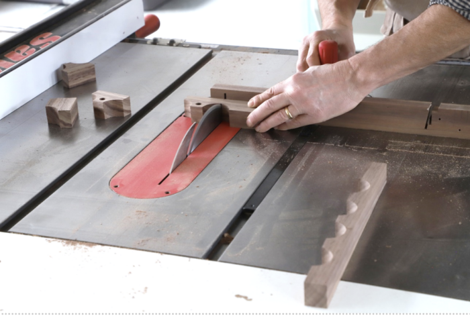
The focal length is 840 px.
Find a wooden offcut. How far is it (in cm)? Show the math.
Pixel: (344, 237)
Endpoints: (311, 304), (382, 164)
Span in pixels = √((382 − 311)² + (304 − 164)²) = 157 px
Physical span ≈ 19.4 cm
Distance from the camera = focal length × physical span / span in pixels = 840 × 19.4 / 157 = 103.8 cm
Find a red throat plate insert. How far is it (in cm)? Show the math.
Pixel: (162, 158)
Endpoints: (113, 190), (234, 127)
Span in pixels = √((234 − 113)² + (190 − 127)²) = 136 px
Physical span ≈ 20.5 cm
Distance from the camera = focal length × physical span / span in pixels = 840 × 20.5 / 136 = 126.6 cm
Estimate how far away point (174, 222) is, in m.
1.12
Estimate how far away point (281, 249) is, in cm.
106.7
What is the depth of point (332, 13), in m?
1.58
